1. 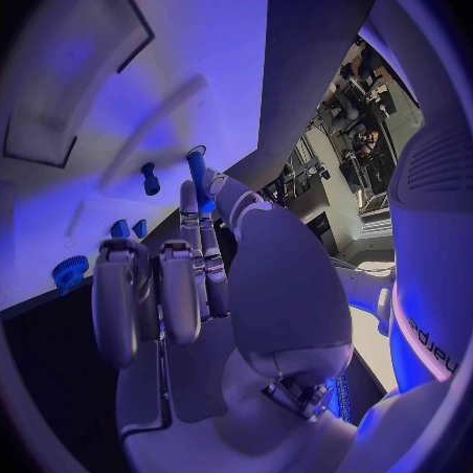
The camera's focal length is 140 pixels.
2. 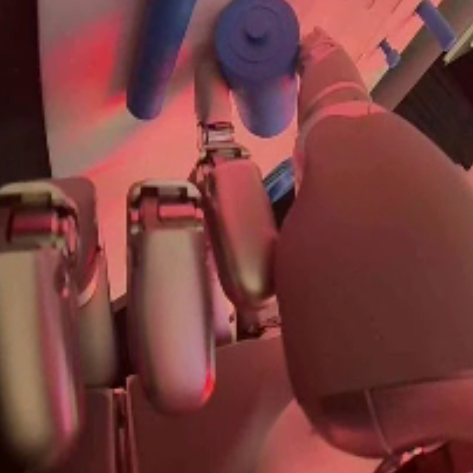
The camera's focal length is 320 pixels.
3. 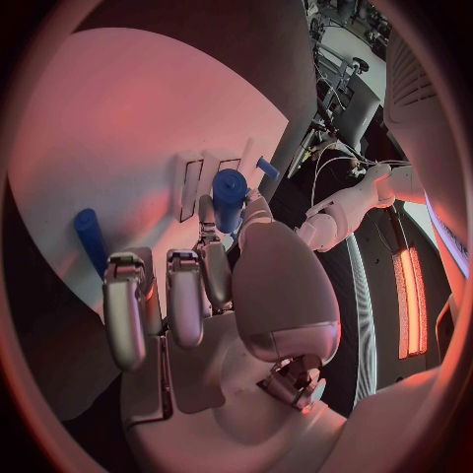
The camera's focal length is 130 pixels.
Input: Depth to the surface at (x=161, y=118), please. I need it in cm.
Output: 6.4
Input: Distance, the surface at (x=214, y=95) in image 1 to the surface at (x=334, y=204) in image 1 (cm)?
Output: 342.6
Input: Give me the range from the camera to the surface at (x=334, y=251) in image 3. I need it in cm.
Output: 186.6
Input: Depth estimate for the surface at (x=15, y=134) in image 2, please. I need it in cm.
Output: 9.6
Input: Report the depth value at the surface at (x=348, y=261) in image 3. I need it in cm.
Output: 195.4
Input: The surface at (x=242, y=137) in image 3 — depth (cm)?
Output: 14.9
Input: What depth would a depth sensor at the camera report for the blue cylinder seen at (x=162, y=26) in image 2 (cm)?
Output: 8.0
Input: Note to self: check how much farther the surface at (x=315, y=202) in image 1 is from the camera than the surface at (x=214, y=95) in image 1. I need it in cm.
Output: 125.6
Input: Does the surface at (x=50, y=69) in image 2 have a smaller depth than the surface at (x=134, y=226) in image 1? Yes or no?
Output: Yes.
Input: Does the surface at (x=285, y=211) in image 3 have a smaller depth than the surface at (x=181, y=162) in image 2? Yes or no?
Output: No.
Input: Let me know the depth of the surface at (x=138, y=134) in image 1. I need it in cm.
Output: 7.3
